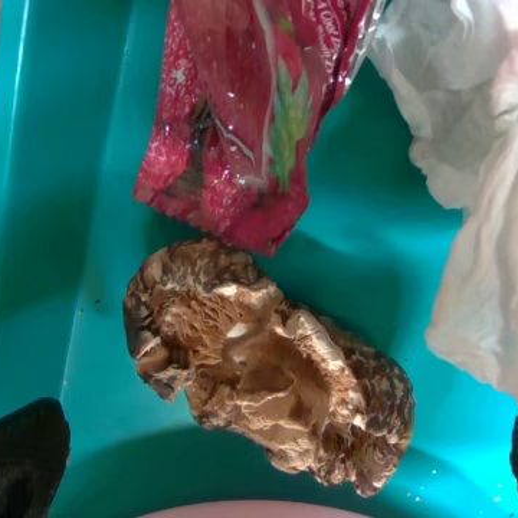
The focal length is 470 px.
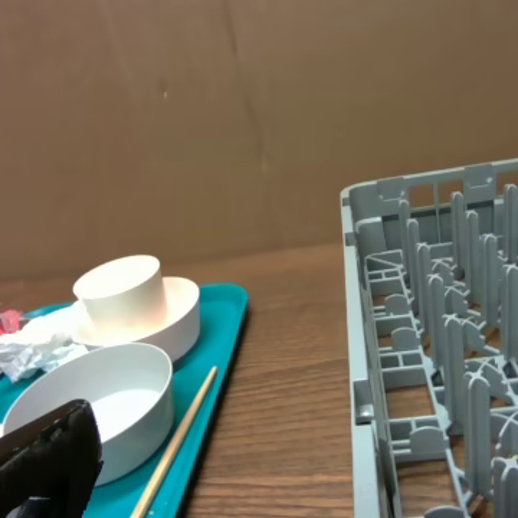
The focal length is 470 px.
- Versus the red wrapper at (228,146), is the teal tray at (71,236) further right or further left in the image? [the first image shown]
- left
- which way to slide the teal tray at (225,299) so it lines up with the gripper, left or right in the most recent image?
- right
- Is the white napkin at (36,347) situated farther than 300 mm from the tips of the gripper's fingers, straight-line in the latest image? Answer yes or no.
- yes
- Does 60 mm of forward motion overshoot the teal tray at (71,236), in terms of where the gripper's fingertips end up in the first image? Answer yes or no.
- yes
